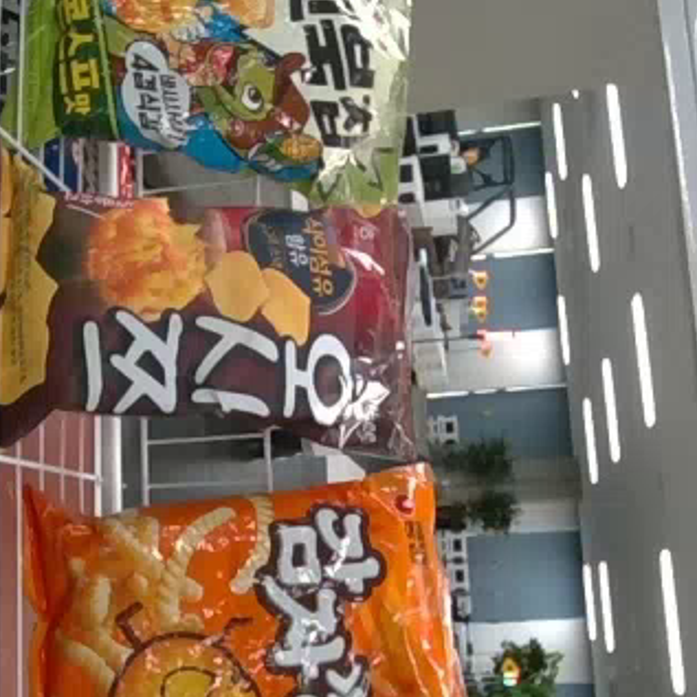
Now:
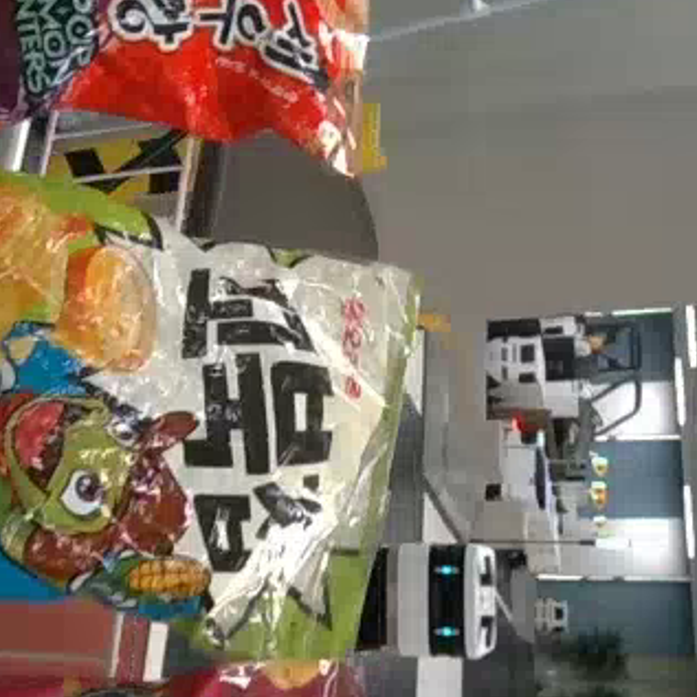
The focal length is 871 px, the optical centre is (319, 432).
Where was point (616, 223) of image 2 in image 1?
[493, 20]
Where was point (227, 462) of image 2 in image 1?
[324, 82]
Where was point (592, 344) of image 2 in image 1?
[467, 160]
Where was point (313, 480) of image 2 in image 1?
[367, 98]
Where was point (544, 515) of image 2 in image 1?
[430, 332]
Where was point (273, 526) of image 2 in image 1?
[350, 123]
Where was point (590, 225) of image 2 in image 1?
[470, 23]
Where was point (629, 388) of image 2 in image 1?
[504, 203]
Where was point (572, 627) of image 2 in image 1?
[462, 439]
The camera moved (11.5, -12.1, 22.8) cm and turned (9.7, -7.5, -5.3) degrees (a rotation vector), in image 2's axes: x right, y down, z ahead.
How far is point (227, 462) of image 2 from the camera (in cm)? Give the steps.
In image 1: (324, 82)
Lens distortion: small
With the camera's turn undone = (324, 82) rotated by (-9.7, 7.5, 5.3) degrees = (460, 248)
Disparity in x = 460 − 227 = 233 px
Pixels from centre = 460 − 319 = 141 px
Depth = (focal length × move right − pixels from centre × move ahead) ÷ disparity = (871 × 11.5 − 141 × 22.8) ÷ 233 = (10016.5 − 3214.8) ÷ 233 = 6801.7 ÷ 233 = 29.2 cm
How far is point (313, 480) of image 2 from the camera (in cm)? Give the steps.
In image 1: (367, 98)
Lens distortion: small
With the camera's turn undone = (367, 98) rotated by (-9.7, 7.5, 5.3) degrees = (501, 265)
Disparity in y = 265 − 480 = -215 px
Pixels from centre = 265 − 432 = -167 px
Depth = (focal length × move down − pixels from centre × move ahead) ÷ disparity = (871 × (-12.1) − (-167) × 22.8) ÷ (-215) = (-10539.1 − (-3807.6)) ÷ (-215) = -6731.5 ÷ (-215) = 31.3 cm
